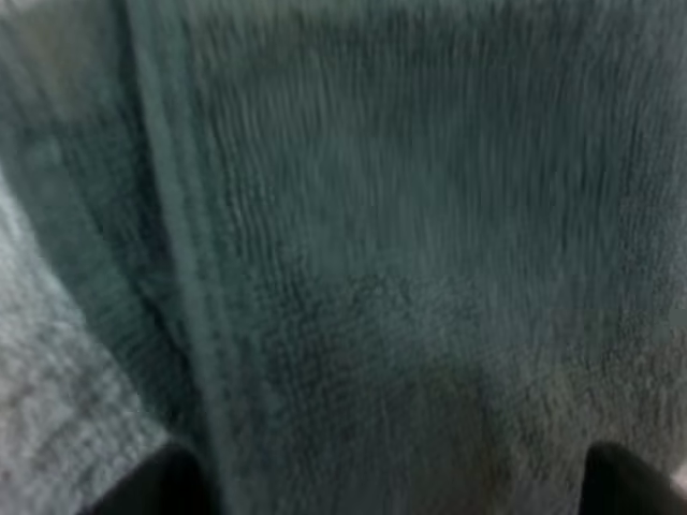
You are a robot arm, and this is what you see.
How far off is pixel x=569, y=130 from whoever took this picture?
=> About 12.4 cm
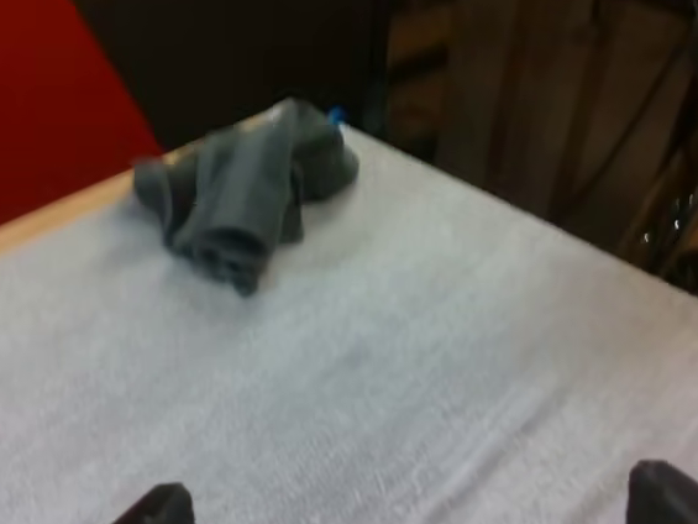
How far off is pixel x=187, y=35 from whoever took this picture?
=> About 102.1 cm
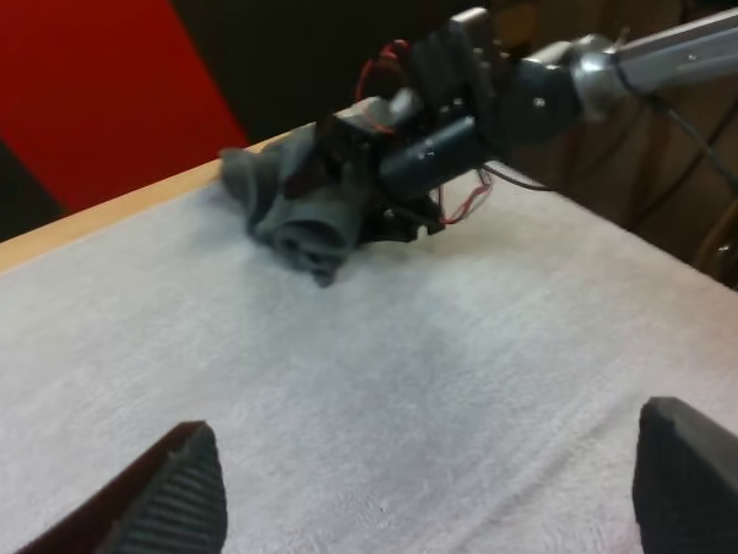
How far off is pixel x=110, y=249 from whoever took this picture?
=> About 69.9 cm
